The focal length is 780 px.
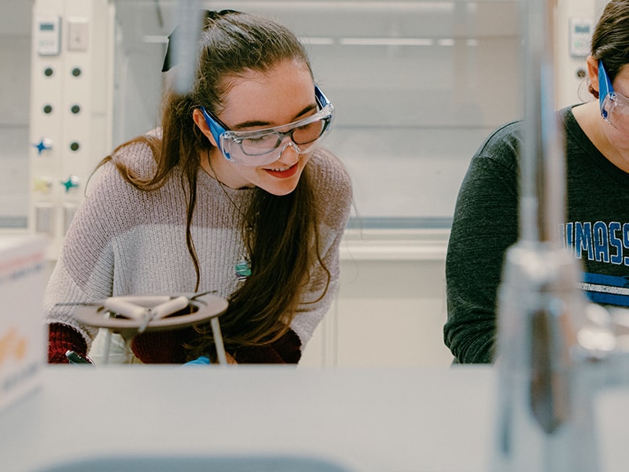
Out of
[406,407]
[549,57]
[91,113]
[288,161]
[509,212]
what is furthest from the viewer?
[91,113]

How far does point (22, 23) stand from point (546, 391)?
4.29 feet

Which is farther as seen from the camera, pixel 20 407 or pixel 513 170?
pixel 513 170

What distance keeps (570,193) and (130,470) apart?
861 millimetres

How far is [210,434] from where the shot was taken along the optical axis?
65cm

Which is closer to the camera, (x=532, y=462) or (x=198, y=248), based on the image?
(x=532, y=462)

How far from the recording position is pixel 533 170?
0.42m

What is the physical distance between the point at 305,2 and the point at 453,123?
731 millimetres

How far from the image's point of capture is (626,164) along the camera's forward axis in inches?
48.7

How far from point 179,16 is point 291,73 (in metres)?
0.81

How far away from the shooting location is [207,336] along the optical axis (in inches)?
52.6

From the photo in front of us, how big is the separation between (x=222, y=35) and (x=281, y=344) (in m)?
0.59

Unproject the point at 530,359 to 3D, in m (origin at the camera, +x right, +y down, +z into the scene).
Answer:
(0.11, 0.07, 0.41)

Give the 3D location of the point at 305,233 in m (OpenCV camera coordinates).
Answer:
(-0.01, -0.01, 1.52)

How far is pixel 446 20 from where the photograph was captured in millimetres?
3034

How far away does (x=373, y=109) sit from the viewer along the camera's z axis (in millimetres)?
3077

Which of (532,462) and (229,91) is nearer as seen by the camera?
(532,462)

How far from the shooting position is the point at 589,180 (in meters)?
1.23

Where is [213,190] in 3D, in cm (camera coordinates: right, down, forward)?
(-19, -9, 154)

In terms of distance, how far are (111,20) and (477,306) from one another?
213 centimetres

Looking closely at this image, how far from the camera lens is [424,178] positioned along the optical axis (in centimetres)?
316

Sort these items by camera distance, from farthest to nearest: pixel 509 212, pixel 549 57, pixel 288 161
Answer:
pixel 288 161, pixel 509 212, pixel 549 57

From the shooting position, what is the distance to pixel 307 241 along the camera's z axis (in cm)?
153
